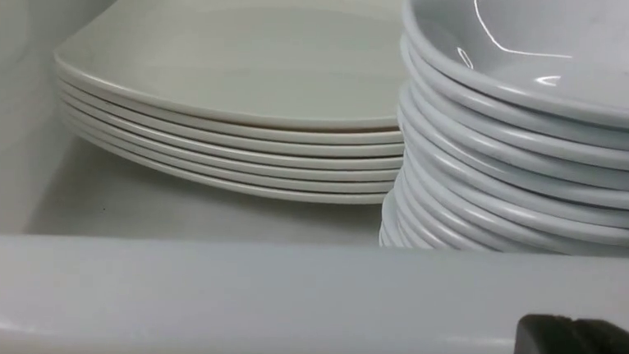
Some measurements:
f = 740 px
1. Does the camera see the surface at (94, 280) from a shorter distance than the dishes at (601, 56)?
yes
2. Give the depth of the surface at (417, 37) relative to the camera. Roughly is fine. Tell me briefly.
10 inches or so.
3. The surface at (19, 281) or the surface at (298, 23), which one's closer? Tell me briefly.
The surface at (19, 281), I think.
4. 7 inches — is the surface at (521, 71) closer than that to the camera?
no
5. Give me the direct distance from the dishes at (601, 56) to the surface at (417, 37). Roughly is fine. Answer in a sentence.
They're about 3 inches apart.
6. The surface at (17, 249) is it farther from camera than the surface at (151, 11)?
no
